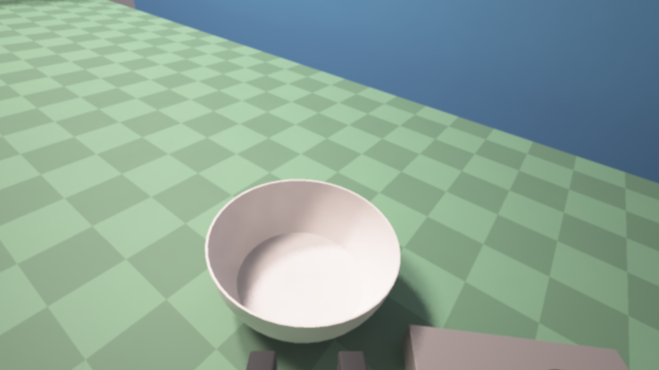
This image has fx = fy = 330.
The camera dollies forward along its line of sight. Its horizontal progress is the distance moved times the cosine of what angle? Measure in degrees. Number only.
37

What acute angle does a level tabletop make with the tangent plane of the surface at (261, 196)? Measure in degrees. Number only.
82

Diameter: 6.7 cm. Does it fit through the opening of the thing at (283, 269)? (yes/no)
yes

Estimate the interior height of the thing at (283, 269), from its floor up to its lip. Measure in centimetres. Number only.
4.1

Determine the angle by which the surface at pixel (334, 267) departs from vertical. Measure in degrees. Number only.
90

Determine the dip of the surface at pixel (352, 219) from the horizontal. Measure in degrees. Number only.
71

